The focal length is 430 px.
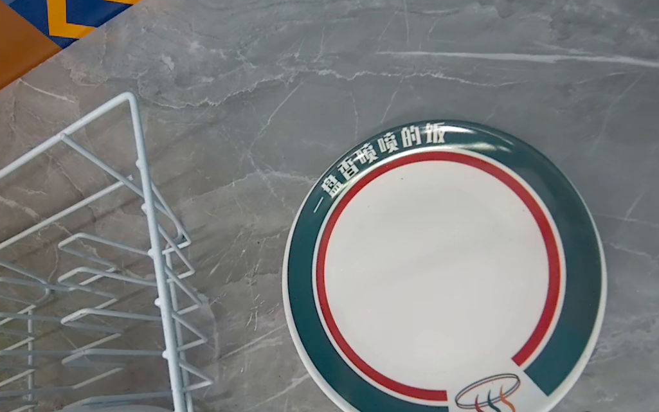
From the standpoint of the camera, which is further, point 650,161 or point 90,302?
point 90,302

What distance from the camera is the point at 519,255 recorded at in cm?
25.6

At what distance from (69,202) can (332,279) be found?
0.959ft

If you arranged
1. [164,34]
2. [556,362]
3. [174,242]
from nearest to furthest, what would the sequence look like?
[556,362], [174,242], [164,34]

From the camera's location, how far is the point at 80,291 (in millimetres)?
370

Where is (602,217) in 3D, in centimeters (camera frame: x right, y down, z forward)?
(15.4, 0.7, 26.1)

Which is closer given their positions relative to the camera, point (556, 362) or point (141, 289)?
point (556, 362)

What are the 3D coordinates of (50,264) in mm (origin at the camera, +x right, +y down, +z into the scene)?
(-269, 53, 392)

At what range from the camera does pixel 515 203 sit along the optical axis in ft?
0.853

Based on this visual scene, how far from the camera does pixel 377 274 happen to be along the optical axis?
28.0cm

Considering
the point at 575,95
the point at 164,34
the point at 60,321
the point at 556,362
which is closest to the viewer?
the point at 556,362

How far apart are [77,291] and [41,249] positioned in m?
0.070

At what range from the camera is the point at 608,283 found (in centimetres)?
24.9

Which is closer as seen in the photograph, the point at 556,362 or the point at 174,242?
the point at 556,362

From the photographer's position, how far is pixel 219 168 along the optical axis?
0.363m

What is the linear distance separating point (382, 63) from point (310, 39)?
0.072 metres

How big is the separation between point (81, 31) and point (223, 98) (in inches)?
10.42

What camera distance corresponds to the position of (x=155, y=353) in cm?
32.3

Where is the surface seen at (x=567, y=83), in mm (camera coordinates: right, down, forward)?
(150, -72, 293)

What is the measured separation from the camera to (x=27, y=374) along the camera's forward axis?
359 mm

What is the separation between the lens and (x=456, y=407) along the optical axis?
0.772ft

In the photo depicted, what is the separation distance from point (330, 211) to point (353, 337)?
0.261 ft
